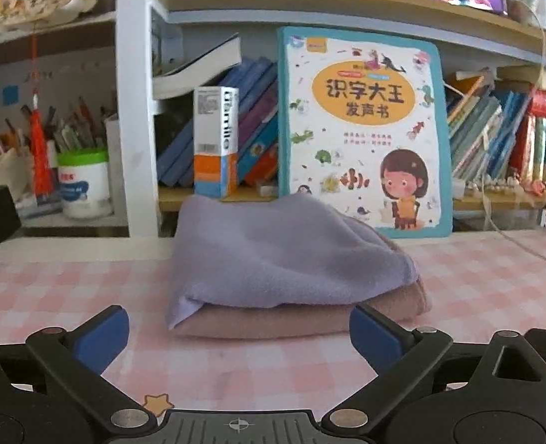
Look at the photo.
Does point column 474, row 336 appear deeper in the image than point column 44, row 86?
No.

Does point column 41, row 202 appear deeper in the image than point column 138, row 107?
Yes.

Camera distance of point column 97, row 163? Use a full sentence.
Looking through the camera, point column 97, row 163 is about 0.497m away.

Find the depth of point column 414, row 243. Use a full sentence.
From the viewpoint of this photo, point column 414, row 243 is 0.463m away.

Looking at this photo, what's the depth of point column 99, row 202? Use a full sentence.
The estimated depth of point column 99, row 202 from the camera is 0.513m.

